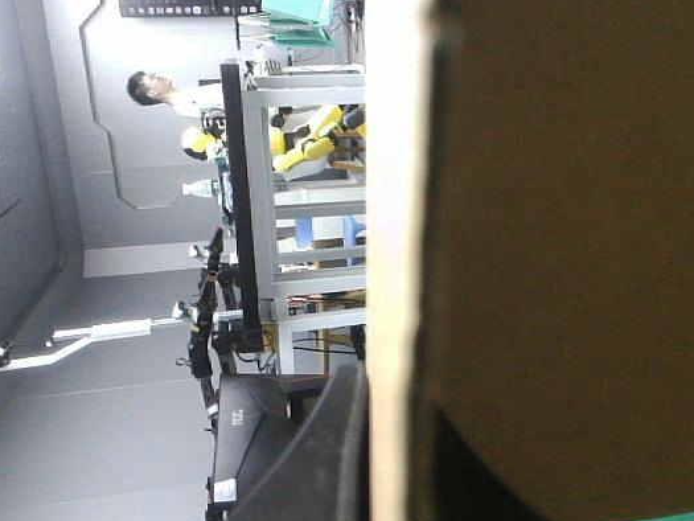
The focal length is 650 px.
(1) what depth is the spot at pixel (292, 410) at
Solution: It's 5.4 feet away.
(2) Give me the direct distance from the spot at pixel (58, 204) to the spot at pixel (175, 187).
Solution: Approximately 2.8 feet.
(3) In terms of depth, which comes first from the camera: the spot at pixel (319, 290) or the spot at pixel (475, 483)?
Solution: It looks like the spot at pixel (475, 483) is nearer.
